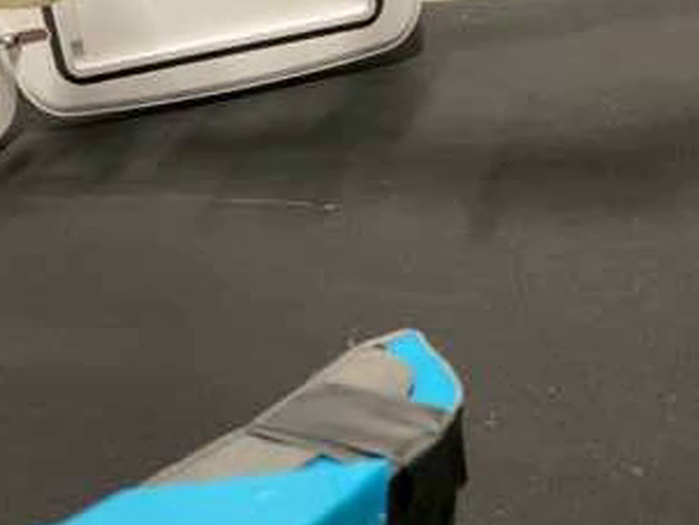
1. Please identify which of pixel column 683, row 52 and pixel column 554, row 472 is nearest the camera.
Pixel column 554, row 472.
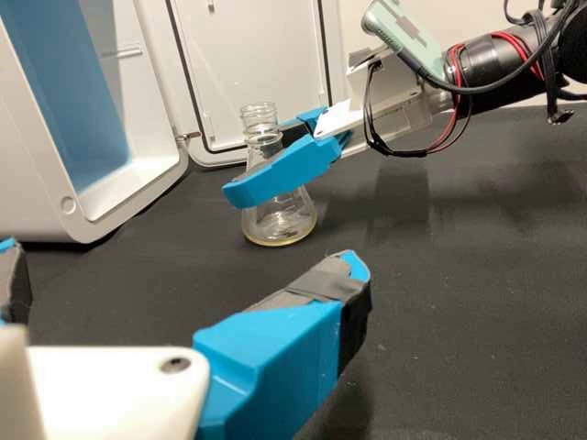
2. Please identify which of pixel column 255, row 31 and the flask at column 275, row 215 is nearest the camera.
The flask at column 275, row 215.
